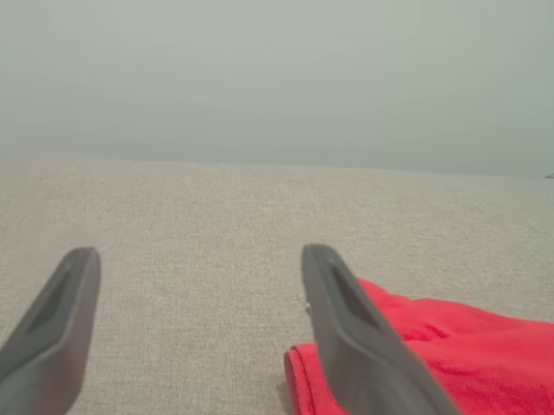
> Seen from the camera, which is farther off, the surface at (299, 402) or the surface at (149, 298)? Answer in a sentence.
It would be the surface at (149, 298).
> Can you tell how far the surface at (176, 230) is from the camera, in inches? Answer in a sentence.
I'd estimate 15.0in.
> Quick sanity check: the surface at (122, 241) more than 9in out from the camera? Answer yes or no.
Yes
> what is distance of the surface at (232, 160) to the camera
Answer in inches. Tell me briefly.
About 33.3in from the camera.
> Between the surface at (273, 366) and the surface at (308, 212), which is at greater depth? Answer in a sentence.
The more distant is the surface at (308, 212).
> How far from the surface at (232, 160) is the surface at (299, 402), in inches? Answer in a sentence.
My estimate is 24.9in.
